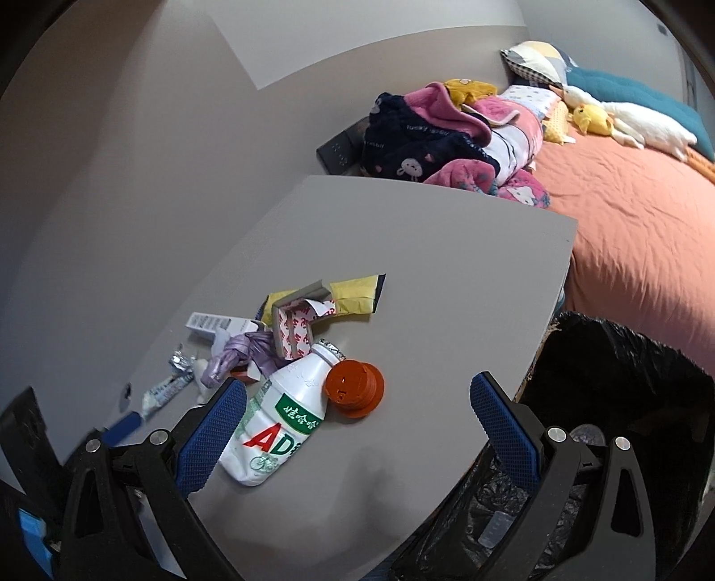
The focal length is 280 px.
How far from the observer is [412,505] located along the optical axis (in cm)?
14.8

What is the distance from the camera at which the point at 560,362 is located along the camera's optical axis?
0.301 metres

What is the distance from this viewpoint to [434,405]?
188 millimetres

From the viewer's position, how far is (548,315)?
18.6 centimetres

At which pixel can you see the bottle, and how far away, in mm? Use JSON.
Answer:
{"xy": [277, 420], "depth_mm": 189}

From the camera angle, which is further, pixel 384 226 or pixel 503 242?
pixel 384 226

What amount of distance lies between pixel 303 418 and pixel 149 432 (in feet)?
0.991

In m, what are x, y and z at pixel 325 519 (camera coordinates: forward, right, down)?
(0.161, -0.025, 0.168)

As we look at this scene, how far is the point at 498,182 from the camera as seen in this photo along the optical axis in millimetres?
512

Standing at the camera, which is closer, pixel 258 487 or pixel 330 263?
pixel 258 487

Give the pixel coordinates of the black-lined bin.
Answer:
(626, 402)

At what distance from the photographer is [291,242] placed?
39.3cm

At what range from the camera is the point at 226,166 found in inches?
15.88

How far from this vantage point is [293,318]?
0.259 m

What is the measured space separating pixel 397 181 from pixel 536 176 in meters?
0.595

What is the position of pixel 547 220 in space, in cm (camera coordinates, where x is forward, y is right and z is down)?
(23.6, 20.4, -8.6)

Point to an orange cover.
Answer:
(626, 233)

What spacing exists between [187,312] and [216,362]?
0.268 meters

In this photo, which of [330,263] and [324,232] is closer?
[330,263]

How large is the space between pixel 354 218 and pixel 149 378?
1.410ft
